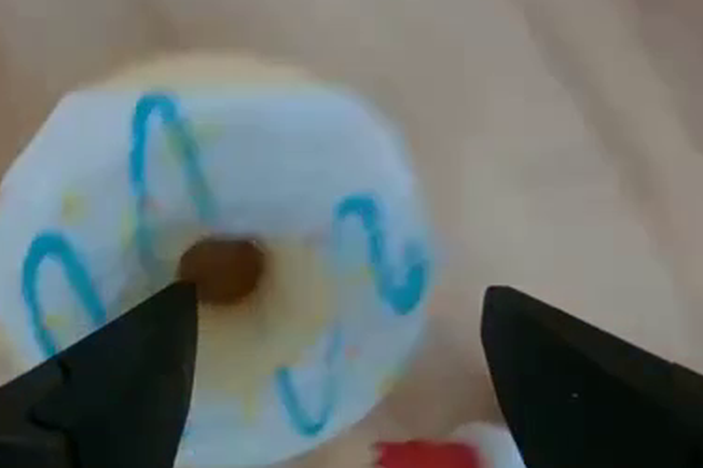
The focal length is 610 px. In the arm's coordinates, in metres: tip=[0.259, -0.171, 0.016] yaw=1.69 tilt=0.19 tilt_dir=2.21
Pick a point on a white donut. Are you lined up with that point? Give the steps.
White donut: at (211, 325)
Going straight down, the gripper lands at: (309, 250)
Gap right in the image ~ -0.024 m
Gap up in the image ~ -0.007 m
Image right, in the arm's axes = (cos(yaw), sin(yaw)) = (cos(1.69), sin(1.69)) = (-0.119, 0.993)
Image up, in the arm's axes = (-sin(yaw), cos(yaw)) = (-0.993, -0.119)
Move = gap right * image right + gap up * image up = -0.024 * (-0.119, 0.993) + (-0.007) * (-0.993, -0.119) = (0.010, -0.023) m
Target = tip + move = (0.259, -0.171) + (0.010, -0.023) = (0.269, -0.194) m
Length of the move = sqrt(0.010**2 + (-0.023)**2) = 0.025 m
Lined up (within 0.02 m)? 0.025 >= 0.02, so no
